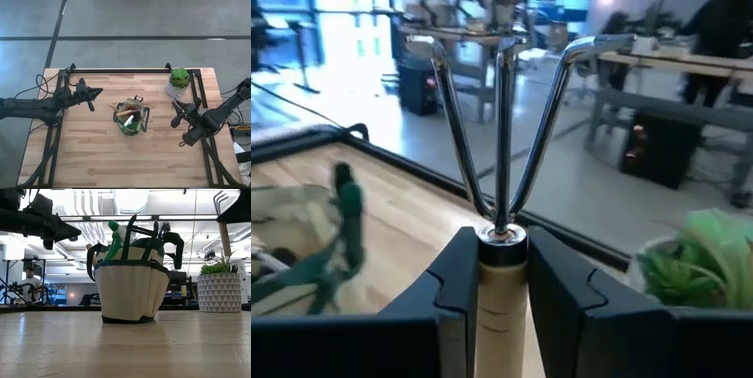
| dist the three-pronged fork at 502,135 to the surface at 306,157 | 2 ft |
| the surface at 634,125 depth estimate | 9 ft |
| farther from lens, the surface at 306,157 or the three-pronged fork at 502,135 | the surface at 306,157 |
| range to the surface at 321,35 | 13 ft |
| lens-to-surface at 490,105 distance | 11 ft |
